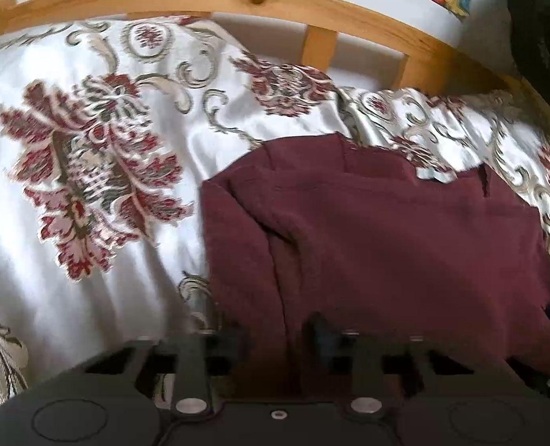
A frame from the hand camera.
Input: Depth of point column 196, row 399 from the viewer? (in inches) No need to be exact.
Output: 2 in.
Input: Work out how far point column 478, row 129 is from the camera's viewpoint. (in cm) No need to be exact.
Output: 39 cm.
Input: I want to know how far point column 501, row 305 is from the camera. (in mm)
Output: 210 mm.
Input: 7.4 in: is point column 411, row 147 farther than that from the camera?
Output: Yep.
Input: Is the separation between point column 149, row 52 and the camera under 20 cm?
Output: Nope.
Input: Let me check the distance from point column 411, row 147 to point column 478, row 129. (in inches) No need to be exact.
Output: 7 in.
